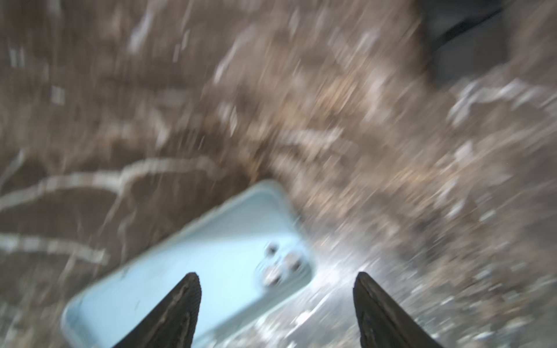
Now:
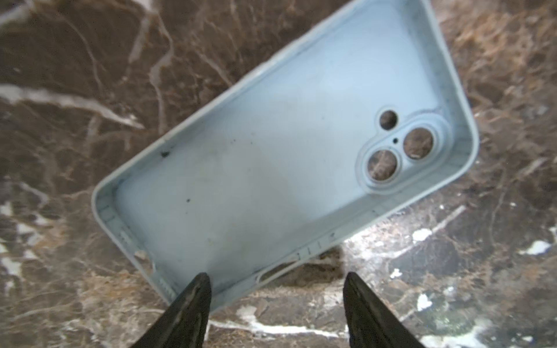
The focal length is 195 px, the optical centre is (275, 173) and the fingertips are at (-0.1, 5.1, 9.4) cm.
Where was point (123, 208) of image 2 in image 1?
[85, 315]
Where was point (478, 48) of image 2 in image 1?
[316, 210]
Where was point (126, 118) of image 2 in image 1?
[96, 258]
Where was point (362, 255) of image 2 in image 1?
[266, 335]
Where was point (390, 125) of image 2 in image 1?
[272, 253]
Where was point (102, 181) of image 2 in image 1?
[72, 299]
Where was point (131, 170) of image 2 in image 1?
[95, 289]
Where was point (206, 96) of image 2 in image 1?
[157, 237]
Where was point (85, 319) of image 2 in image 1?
out of view
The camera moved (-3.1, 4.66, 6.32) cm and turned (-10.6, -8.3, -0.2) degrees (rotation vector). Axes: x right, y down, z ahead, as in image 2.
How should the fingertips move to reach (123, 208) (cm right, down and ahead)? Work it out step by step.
Same point in image 1: (85, 315)
Lens distortion: small, but non-square pixels can throw off triangulation
Estimated depth ≈ 9.2 cm
Right of the camera = (x − centre x) × depth / focal length = (123 − 275) × 9.2 / 195 = -7.2 cm
Down from the camera = (y − centre y) × depth / focal length = (208 − 173) × 9.2 / 195 = 1.7 cm
Offset = (right, down, depth) − fingertips = (-7.2, 1.7, 9.2) − (-0.1, 5.1, 9.4) = (-7.1, -3.4, -0.2) cm
Between the fingers? no
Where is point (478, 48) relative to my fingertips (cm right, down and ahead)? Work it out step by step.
Same point in image 1: (316, 210)
Lens distortion: small
Corrected for the turn = (316, 210) rotated by (10.6, 8.3, 0.2) degrees = (346, 174)
Disparity in x = 346 − 478 = -132 px
Pixels from centre = 346 − 275 = 71 px
Depth = (focal length × move right − pixels from centre × move ahead) / disparity = (195 × (-3.1) − 71 × 6.32) / (-132) = (-604.5 − 448.72) / (-132) = -1053.22 / (-132) = 8.0 cm
Right of the camera ≈ 8.4 cm
Down from the camera ≈ -4.8 cm
Offset = (right, down, depth) − fingertips = (8.4, -4.8, 8.0) − (-0.1, 5.1, 9.4) = (8.5, -9.9, -1.4) cm
Between the fingers? no
